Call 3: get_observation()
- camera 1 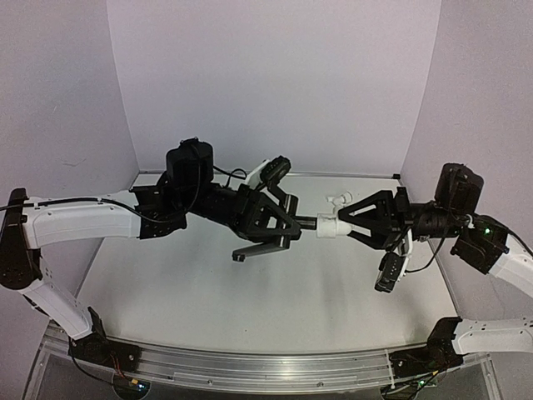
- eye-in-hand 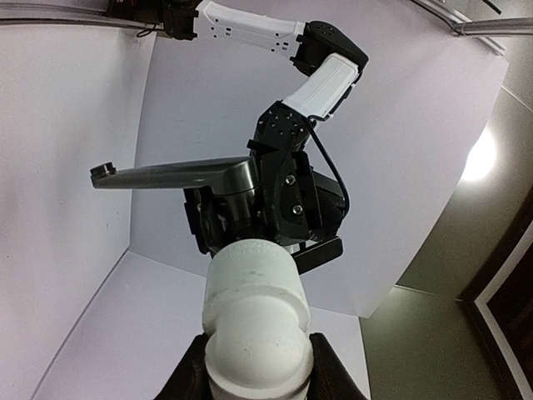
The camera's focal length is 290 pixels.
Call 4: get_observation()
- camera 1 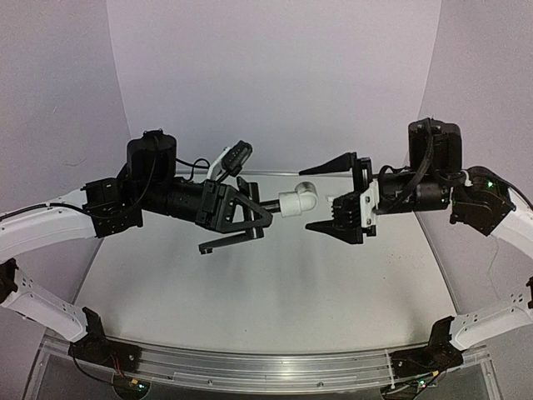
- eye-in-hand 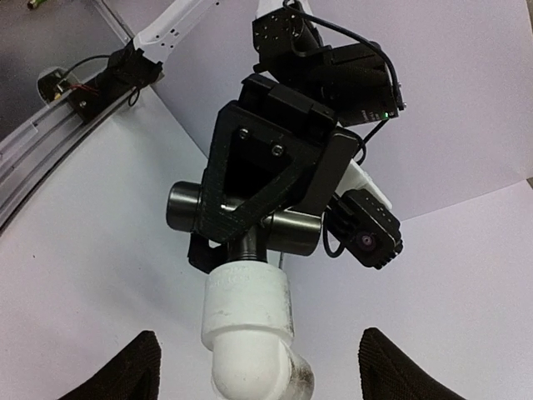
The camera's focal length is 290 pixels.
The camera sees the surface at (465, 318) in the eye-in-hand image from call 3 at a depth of 129.8 cm.
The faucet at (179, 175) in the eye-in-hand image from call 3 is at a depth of 16.7 cm.
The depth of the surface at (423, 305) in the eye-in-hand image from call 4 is 65.5 cm.
